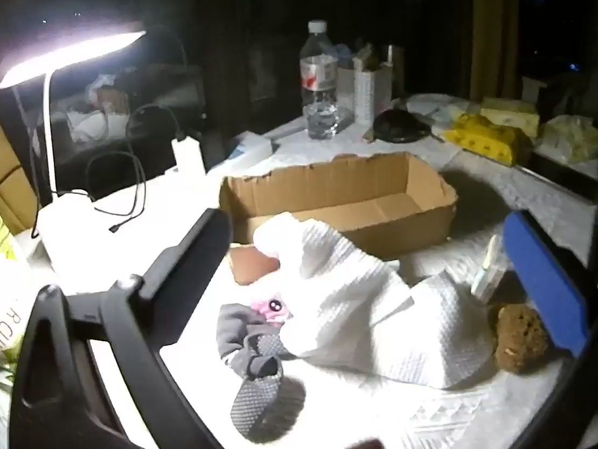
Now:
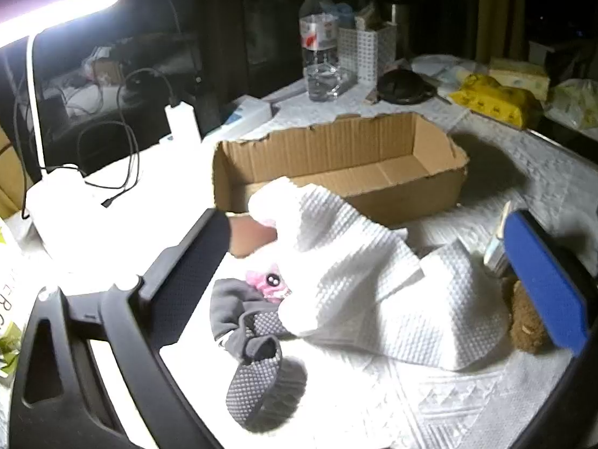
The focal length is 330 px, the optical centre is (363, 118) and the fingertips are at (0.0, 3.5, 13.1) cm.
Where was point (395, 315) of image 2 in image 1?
[387, 338]
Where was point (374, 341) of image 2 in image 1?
[368, 362]
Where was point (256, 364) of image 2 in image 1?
[259, 381]
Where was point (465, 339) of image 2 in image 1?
[452, 360]
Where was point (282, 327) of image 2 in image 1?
[283, 348]
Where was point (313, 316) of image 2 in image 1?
[313, 338]
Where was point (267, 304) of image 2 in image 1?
[269, 328]
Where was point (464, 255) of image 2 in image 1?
[450, 284]
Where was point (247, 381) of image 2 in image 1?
[251, 396]
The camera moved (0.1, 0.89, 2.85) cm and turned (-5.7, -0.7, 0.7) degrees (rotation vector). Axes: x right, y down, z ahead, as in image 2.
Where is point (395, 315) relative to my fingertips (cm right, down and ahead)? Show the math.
Match in image 1: (387, 338)
Lens distortion: too large to triangulate
Depth ≈ 22.5 cm
Right of the camera ≈ 2.5 cm
Down from the camera ≈ 15.4 cm
Offset = (right, down, depth) - fingertips = (2.5, 15.4, 22.5) - (0.0, 3.5, 13.1) = (2.5, 11.9, 9.4) cm
Would closing now pinch that exact spot? no
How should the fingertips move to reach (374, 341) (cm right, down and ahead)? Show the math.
Match in image 1: (368, 362)
Lens distortion: too large to triangulate
Depth ≈ 21.8 cm
Right of the camera ≈ 0.8 cm
Down from the camera ≈ 17.6 cm
Offset = (right, down, depth) - fingertips = (0.8, 17.6, 21.8) - (0.0, 3.5, 13.1) = (0.8, 14.1, 8.7) cm
Would closing now pinch that exact spot? no
